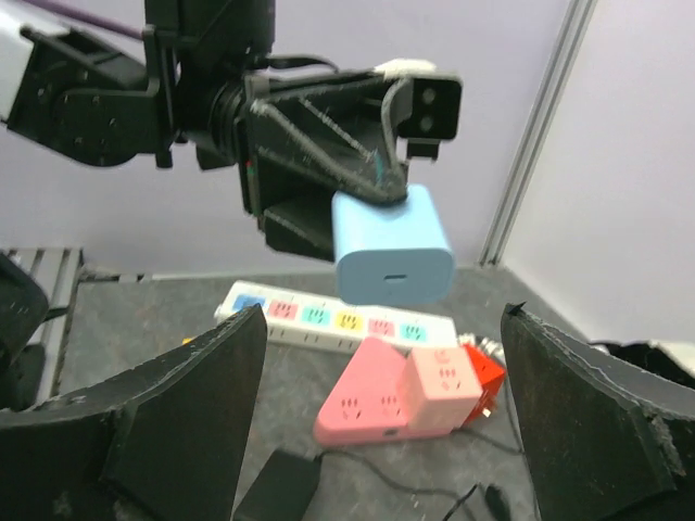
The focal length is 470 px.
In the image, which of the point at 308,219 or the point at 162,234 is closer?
the point at 308,219

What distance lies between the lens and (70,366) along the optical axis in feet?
1.64

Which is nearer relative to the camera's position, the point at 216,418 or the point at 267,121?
the point at 216,418

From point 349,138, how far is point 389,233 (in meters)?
0.06

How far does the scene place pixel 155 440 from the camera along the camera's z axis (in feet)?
0.27

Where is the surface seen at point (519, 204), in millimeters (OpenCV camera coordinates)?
(336, -109, 885)

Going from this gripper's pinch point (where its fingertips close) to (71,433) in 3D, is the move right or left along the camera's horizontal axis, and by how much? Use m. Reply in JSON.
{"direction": "left", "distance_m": 0.046}

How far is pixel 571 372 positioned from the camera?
0.292ft

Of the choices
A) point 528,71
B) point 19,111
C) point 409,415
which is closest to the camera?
point 19,111

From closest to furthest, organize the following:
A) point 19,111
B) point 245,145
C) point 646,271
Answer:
point 245,145 → point 19,111 → point 646,271

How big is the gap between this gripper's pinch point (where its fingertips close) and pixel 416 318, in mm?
489

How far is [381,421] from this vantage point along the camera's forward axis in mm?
455

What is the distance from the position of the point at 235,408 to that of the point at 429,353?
360 mm

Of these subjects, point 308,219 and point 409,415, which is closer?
point 308,219

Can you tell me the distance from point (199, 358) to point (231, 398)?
0.02 metres

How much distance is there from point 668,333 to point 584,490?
26.60 inches

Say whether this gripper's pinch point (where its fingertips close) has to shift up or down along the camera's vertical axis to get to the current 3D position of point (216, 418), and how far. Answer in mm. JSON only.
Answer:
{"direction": "down", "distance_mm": 18}

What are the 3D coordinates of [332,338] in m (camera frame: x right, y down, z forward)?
(-0.016, 0.094, 0.572)

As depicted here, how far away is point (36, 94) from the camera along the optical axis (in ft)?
0.88

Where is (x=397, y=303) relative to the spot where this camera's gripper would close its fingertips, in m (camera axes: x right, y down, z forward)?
(0.007, -0.001, 0.024)

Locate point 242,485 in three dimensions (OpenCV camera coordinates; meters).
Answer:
(-0.089, 0.194, 0.410)

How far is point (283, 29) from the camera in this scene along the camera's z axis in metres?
0.63

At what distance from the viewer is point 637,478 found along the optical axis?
6.5 cm

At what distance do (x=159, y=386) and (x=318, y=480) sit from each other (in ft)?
1.16

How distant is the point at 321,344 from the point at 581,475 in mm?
503

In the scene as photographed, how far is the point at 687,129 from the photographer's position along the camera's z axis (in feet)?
1.94

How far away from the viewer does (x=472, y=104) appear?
77.4cm
